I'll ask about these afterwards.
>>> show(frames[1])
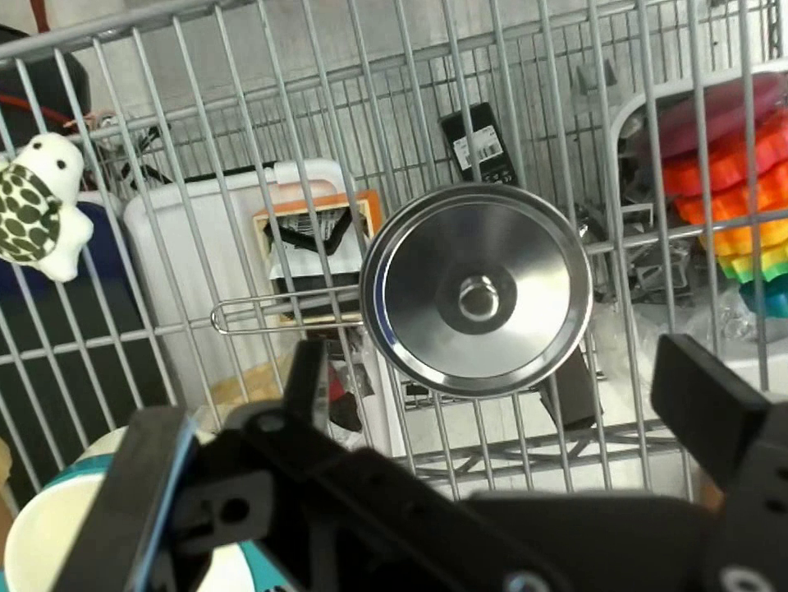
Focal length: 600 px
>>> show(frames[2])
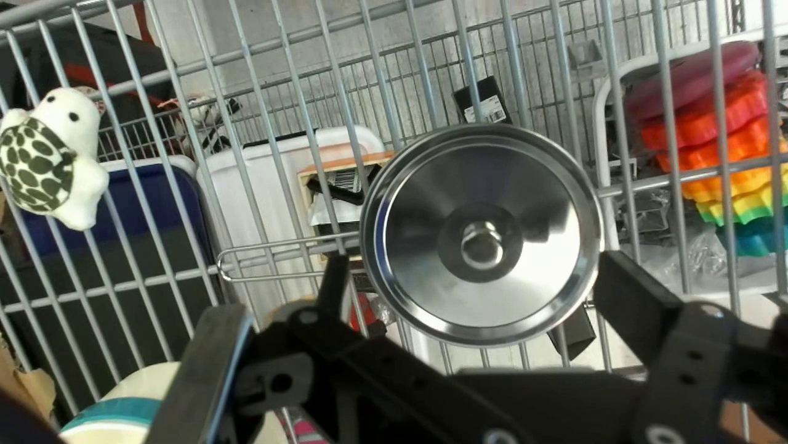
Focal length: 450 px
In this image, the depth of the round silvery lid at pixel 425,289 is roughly 21.8 cm.
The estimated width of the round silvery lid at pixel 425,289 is 11.0 cm.
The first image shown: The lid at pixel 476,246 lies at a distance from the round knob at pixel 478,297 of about 2.4 cm.
